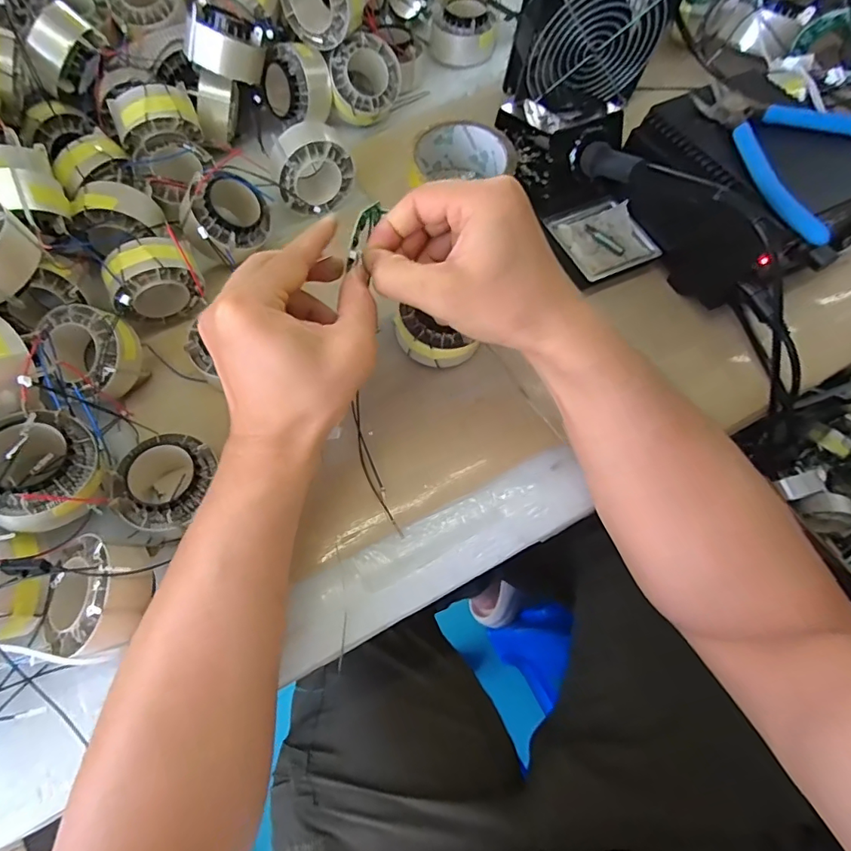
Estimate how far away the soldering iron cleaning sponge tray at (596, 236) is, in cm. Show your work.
Opposite edges: (545, 222), (661, 254)
Physical size ≈ 9.7 cm
Size in pixels = sqrt((661 - 545)^2 + (254 - 222)^2) = 120 px
Focal length ≈ 490 px
Depth = focal length * physical size / size in pixels = 490 * 9.7 / 120 = 39.6 cm
